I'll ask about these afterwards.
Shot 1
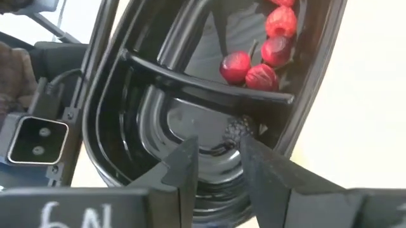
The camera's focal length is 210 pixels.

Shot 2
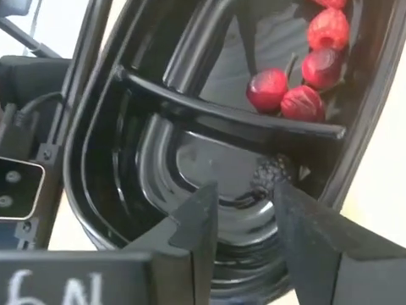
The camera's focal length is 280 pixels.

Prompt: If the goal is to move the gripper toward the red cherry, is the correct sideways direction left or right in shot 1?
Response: right

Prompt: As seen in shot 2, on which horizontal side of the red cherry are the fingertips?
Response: left

